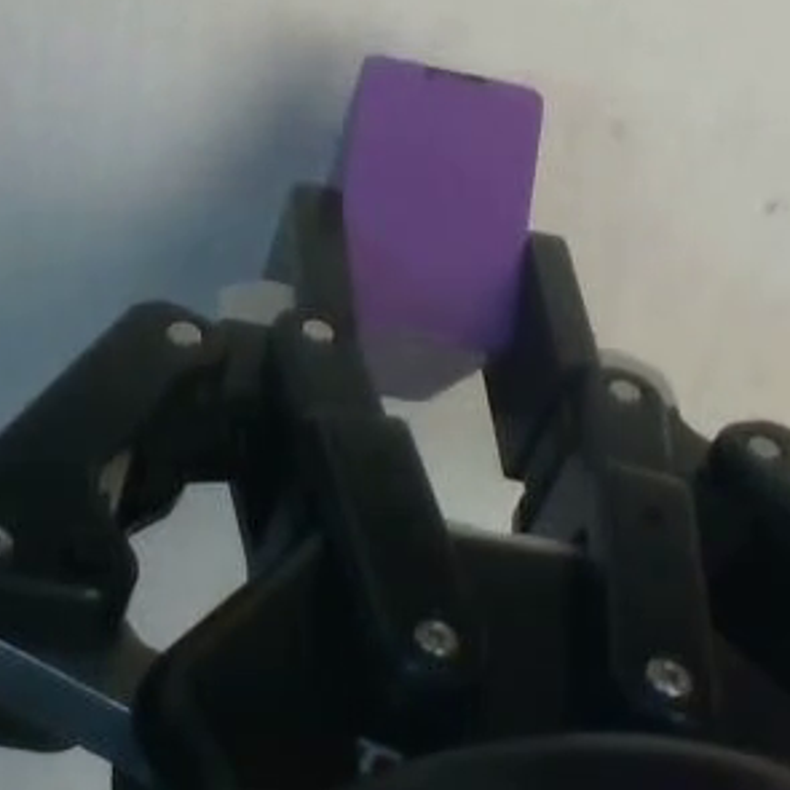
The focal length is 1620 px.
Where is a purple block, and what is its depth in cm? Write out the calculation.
Location: (435, 175)
Edges: (415, 344), (450, 73)
Apparent span = √((450 − 415)² + (344 − 73)²) = 273 px
True span ≈ 4.0 cm
Depth = focal length × true span / apparent span = 1620 × 4.0 / 273 = 23.7 cm
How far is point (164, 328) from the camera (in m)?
0.19
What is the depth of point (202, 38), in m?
0.27
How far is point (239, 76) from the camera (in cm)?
27.8
